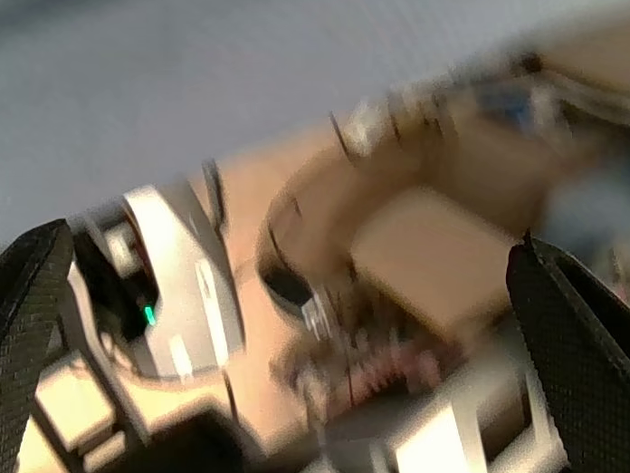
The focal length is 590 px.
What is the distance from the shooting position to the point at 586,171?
3.691 feet

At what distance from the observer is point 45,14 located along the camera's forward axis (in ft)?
0.508

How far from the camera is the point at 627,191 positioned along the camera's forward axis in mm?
1086

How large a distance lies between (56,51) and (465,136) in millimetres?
1184

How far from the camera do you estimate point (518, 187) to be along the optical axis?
119.6cm

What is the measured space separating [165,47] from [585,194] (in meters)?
1.062

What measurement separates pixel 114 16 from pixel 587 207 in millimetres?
1085

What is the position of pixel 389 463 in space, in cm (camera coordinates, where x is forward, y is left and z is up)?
(36.1, -4.5, -13.9)

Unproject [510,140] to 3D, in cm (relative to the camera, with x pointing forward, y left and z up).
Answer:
(121.5, -37.4, 18.5)

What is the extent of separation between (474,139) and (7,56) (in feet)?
3.883

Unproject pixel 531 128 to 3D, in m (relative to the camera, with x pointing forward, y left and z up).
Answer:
(1.206, -0.412, 0.207)

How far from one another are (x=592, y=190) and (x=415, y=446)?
873mm

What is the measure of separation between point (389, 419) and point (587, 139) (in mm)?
943

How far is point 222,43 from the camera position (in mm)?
204

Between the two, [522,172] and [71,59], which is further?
[522,172]

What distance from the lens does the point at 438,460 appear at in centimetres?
38.9

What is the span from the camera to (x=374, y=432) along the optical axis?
364mm

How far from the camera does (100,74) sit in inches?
7.00

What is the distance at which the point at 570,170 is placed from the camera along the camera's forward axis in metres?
1.138
